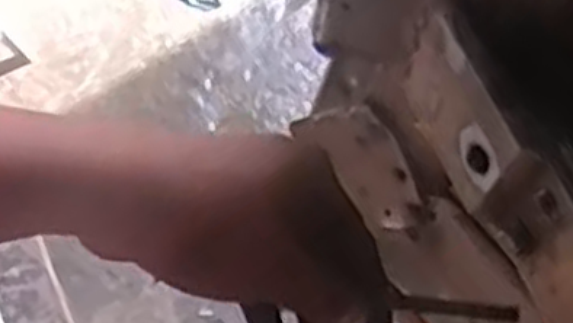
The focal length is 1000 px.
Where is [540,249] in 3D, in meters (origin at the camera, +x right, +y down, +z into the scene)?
(0.118, 0.041, 0.479)

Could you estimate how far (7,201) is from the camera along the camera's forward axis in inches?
15.70

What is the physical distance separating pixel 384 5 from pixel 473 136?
0.257 ft

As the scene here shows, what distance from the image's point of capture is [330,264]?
1.396 feet

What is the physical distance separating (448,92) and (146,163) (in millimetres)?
174

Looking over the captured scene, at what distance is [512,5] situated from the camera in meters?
0.467

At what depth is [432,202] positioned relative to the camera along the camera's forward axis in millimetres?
612

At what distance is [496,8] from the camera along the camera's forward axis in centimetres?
47.9

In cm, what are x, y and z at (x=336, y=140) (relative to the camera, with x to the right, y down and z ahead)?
(3.1, -1.3, 63.6)

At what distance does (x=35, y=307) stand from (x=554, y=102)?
0.672 m

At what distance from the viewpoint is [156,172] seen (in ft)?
1.330

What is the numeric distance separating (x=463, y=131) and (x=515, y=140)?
0.037m

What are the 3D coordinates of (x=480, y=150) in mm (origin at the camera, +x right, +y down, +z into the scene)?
(92, -5, 486)

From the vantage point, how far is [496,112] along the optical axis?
0.466 m

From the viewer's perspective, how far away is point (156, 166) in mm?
406

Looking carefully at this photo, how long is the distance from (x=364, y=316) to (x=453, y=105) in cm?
12.2

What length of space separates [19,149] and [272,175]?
0.105 metres

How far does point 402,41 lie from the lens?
0.520 m
